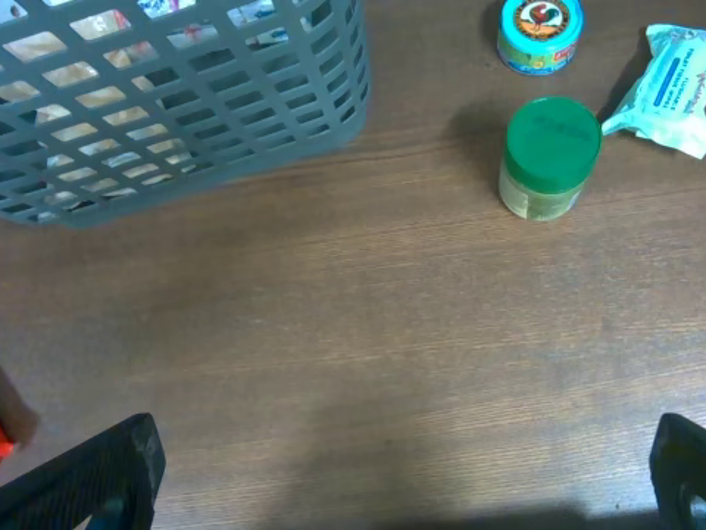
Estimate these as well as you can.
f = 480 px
Would the green-lidded jar be too wide to fit between fingers spread 11cm apart? -> no
To get the small round tin at pixel [542, 22] over to the white-blue pouch, would it have to go right or left in the image? -> right
Which way across the photo must the white-blue pouch be dragged so that it reaches the green-lidded jar? Answer right or left. -> left
